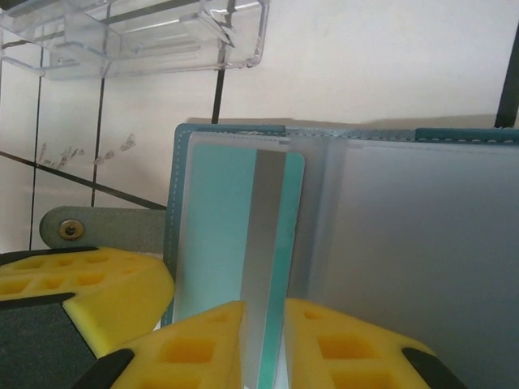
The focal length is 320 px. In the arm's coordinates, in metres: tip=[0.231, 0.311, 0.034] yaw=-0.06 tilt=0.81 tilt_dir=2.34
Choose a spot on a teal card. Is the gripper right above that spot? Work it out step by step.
Teal card: at (242, 192)
Going straight down, the gripper lands at: (291, 305)
Error right in the picture ≈ -0.019 m
Error up in the picture ≈ 0.038 m
Picture right, in the arm's axes = (cos(yaw), sin(yaw)) = (cos(-0.06), sin(-0.06)) = (0.998, -0.060)
Picture up, in the arm's axes = (-sin(yaw), cos(yaw)) = (0.060, 0.998)
Move = error right * picture right + error up * picture up = -0.019 * (0.998, -0.060) + 0.038 * (0.060, 0.998) = (-0.017, 0.039) m
New position = tip + move = (0.231, 0.311) + (-0.017, 0.039) = (0.214, 0.350) m
Distance to move = sqrt((-0.017)^2 + 0.039^2) = 0.043 m
Lined up (within 0.02 m)? 0.043 >= 0.02, so no
